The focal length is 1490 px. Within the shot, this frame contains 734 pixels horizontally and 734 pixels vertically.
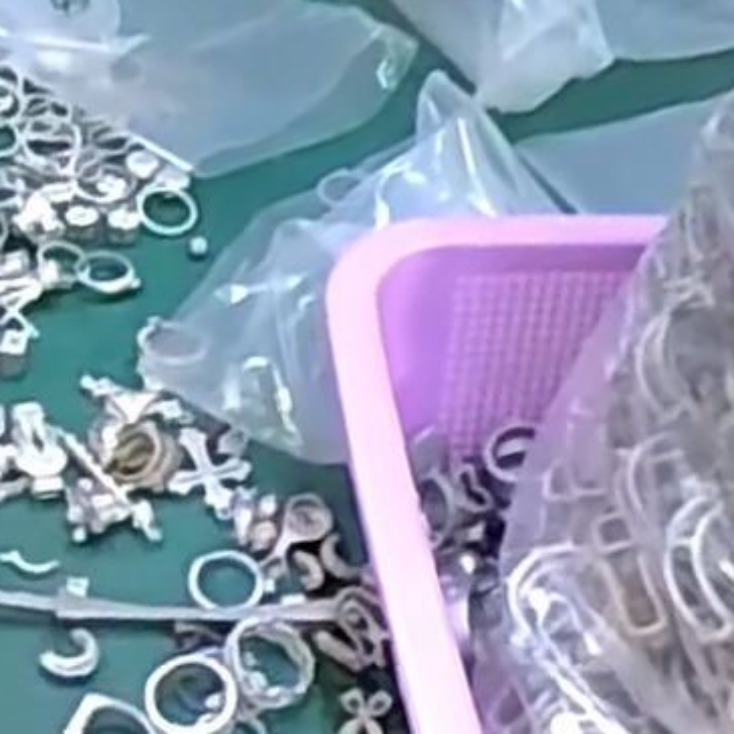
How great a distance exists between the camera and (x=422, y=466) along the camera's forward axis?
44.0 cm

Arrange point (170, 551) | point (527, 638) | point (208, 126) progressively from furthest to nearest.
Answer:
1. point (208, 126)
2. point (170, 551)
3. point (527, 638)

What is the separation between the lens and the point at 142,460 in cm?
43.8

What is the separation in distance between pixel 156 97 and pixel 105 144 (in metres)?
0.040

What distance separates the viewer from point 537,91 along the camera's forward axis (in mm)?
579

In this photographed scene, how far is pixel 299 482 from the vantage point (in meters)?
0.439

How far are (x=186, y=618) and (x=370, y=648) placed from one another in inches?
1.94

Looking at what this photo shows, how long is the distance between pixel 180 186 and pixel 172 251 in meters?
0.030

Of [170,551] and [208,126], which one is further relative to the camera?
[208,126]

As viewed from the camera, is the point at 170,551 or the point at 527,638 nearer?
the point at 527,638

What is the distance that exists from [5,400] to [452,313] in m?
0.141

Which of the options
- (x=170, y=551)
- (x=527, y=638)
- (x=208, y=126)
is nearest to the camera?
(x=527, y=638)

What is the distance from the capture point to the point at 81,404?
0.454 m

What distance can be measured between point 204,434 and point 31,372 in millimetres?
59

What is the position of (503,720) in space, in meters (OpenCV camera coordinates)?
(0.029, 0.077, 0.341)

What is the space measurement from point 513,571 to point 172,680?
9.8cm

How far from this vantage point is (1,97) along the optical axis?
0.554 m

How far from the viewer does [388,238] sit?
0.409m

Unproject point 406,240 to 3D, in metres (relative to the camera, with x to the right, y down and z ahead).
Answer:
(0.011, -0.035, 0.412)

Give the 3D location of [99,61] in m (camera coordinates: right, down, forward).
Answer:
(-0.103, -0.118, 0.565)

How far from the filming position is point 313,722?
39.0cm

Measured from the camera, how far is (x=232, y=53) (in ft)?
1.968
